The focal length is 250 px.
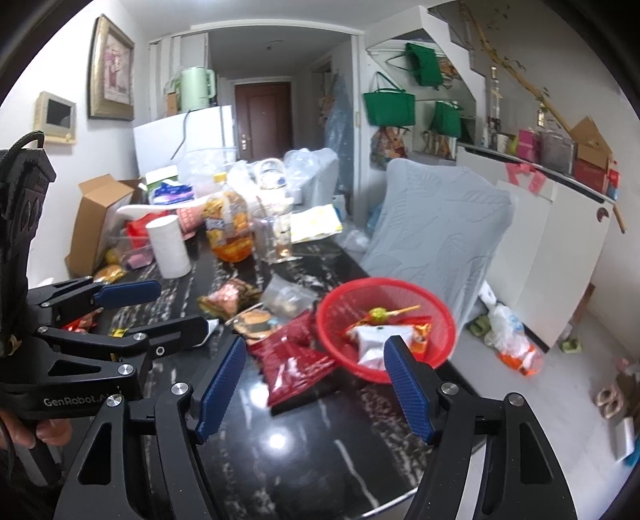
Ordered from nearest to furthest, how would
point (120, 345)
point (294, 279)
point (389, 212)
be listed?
point (120, 345)
point (294, 279)
point (389, 212)

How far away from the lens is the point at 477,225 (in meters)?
0.469

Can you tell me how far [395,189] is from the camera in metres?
0.694

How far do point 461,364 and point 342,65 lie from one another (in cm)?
251.5

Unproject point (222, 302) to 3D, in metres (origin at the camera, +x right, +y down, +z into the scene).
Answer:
(-0.140, 0.045, 0.357)

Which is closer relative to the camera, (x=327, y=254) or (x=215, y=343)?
(x=215, y=343)

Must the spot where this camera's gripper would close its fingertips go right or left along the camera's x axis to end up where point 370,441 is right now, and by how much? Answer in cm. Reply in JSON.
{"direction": "right", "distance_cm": 5.7}

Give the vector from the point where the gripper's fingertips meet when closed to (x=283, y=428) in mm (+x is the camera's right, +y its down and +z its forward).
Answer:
(-35, 131, 99)

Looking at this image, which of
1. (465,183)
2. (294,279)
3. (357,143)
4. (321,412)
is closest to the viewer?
(321,412)

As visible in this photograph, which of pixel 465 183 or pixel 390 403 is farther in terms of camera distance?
pixel 465 183

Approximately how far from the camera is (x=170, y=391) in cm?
7.0

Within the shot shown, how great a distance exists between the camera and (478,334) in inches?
46.45

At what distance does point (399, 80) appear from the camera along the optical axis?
160.3 cm

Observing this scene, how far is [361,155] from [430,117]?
89.8 centimetres

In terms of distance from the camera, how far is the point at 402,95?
60.35 inches

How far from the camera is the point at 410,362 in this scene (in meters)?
0.093

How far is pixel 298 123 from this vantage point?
3.288 m

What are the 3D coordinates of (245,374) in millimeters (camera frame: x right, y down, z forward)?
(-89, 130, 290)

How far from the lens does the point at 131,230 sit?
53.9 centimetres

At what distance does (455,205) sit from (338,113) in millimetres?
1923

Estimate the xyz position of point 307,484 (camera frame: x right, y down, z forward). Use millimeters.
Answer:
(-7, 202, 172)

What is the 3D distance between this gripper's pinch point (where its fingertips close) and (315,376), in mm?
149

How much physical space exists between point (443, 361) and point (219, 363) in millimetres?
229

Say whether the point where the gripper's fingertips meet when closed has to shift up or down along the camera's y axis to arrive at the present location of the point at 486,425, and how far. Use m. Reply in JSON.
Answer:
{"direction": "down", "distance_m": 0.018}

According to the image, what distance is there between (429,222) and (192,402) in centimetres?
65.8

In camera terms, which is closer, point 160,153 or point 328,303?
point 328,303

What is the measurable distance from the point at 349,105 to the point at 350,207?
97.2 cm
